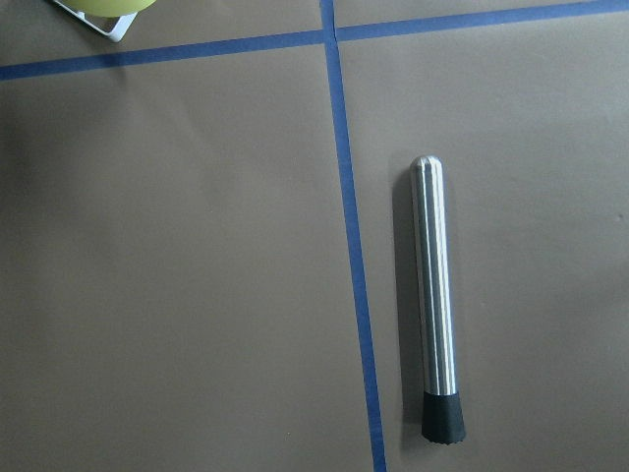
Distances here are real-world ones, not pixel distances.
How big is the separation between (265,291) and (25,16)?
263mm

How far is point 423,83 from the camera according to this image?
0.340 meters

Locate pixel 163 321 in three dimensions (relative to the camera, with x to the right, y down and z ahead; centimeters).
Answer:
(-11.4, 6.2, 34.3)

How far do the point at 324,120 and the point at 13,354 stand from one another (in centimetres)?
29.1

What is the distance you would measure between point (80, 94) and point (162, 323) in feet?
0.581

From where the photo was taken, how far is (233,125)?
1.104 feet

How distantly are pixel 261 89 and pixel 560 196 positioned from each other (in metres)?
0.240

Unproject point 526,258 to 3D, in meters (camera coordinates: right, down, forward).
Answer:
(0.162, 0.015, 0.351)

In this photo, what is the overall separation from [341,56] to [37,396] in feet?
1.119

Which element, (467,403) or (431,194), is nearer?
(431,194)

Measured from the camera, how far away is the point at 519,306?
35.4 centimetres

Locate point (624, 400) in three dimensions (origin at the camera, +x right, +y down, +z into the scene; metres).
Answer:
(0.246, 0.129, 0.362)

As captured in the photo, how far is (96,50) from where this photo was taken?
0.329 metres

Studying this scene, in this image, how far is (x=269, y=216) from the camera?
0.342 metres

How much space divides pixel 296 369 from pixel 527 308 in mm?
184

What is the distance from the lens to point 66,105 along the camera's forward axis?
331mm

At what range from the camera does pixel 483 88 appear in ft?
1.121

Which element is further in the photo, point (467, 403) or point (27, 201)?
point (467, 403)

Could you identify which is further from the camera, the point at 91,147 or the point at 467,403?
the point at 467,403

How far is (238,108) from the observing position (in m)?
0.336

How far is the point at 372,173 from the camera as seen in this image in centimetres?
34.3
